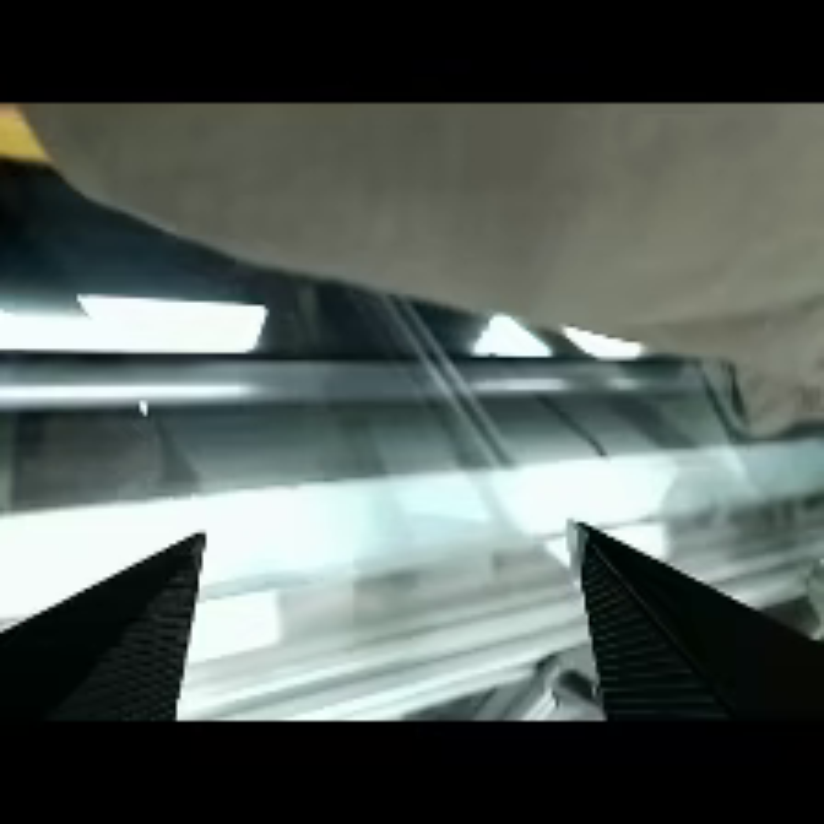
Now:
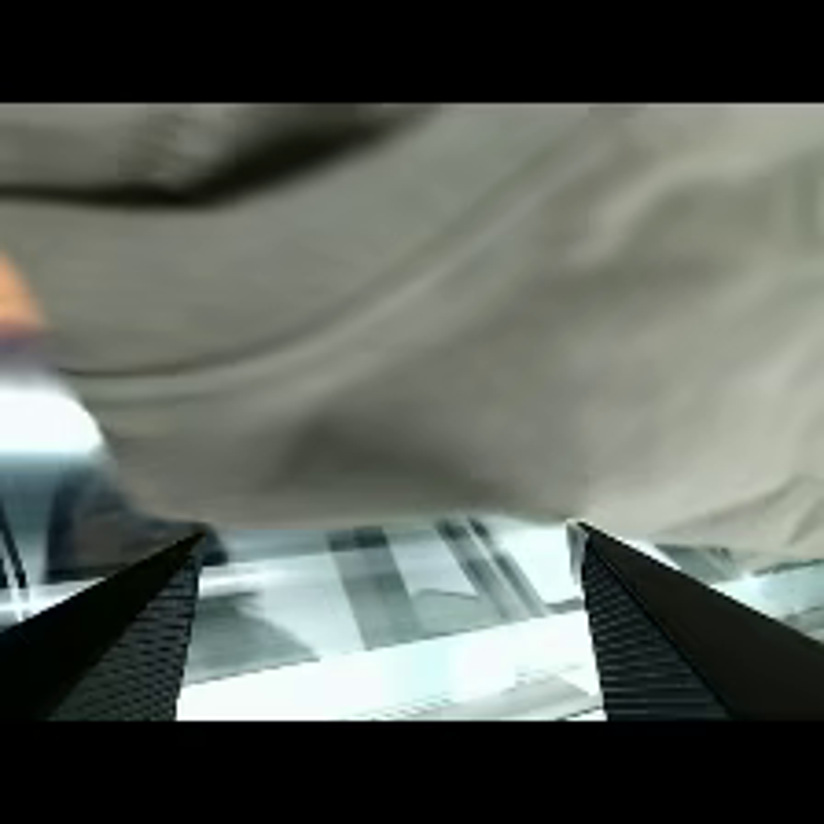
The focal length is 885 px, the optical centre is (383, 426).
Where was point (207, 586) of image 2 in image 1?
[171, 394]
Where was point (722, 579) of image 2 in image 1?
[730, 447]
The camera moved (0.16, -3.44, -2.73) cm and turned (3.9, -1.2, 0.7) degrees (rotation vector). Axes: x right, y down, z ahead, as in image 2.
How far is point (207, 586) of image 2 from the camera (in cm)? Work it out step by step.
Match in image 1: (171, 394)
Lens distortion: small
With the camera's turn undone = (171, 394) rotated by (-3.9, 1.2, -0.7) degrees = (191, 457)
Disparity in y = 457 - 586 = -129 px
Pixels from centre = 457 - 426 = 31 px
Depth = (focal length * move down - pixels from centre * move ahead) / disparity = (885 * (-3.44) - 31 * (-2.73)) / (-129) = (-3044.4 - (-84.63)) / (-129) = -2959.77 / (-129) = 22.9 cm
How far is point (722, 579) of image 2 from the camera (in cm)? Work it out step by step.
Match in image 1: (730, 447)
Lens distortion: small
With the camera's turn undone = (730, 447) rotated by (-3.9, 1.2, -0.7) degrees = (754, 503)
Disparity in y = 503 - 579 = -76 px
Pixels from centre = 503 - 426 = 77 px
Depth = (focal length * move down - pixels from centre * move ahead) / disparity = (885 * (-3.44) - 77 * (-2.73)) / (-76) = (-3044.4 - (-210.21)) / (-76) = -2834.19 / (-76) = 37.3 cm
